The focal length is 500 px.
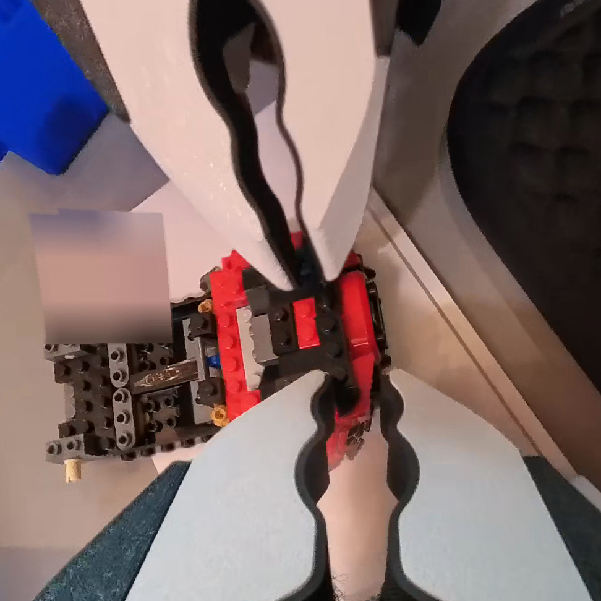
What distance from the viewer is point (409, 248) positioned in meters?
0.184

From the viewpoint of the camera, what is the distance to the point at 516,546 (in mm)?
66

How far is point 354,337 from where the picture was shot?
0.154m

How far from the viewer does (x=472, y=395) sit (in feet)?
0.518

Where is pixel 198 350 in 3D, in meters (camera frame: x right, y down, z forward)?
(-0.036, 0.020, 0.184)

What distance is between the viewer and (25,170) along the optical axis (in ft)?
0.877

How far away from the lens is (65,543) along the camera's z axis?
0.193 m

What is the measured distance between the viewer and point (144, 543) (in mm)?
75

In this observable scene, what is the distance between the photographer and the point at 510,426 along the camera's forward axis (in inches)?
5.91

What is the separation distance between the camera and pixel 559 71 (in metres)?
0.169
